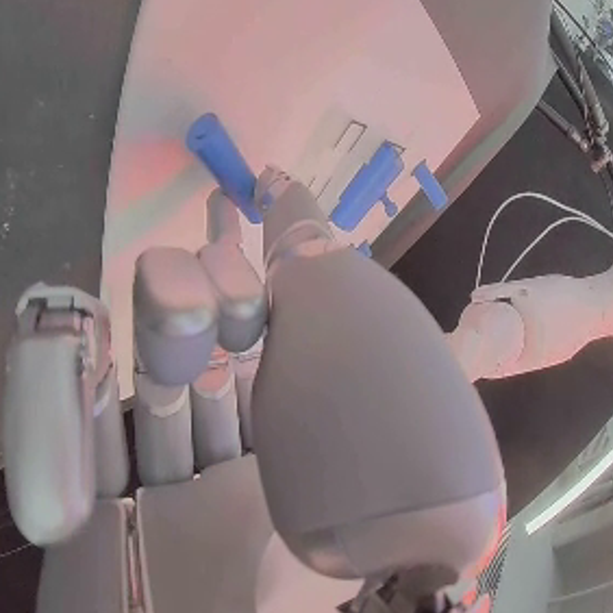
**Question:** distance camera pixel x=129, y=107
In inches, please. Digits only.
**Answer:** 3.1

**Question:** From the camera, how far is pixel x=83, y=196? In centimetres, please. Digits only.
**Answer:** 9.8

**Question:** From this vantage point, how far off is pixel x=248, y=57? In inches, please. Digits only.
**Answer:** 3.7

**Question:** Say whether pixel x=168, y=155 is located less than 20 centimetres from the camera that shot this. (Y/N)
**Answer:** Y

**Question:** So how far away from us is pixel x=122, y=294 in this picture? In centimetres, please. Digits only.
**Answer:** 15.3

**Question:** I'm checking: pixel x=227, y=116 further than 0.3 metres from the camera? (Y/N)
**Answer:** N

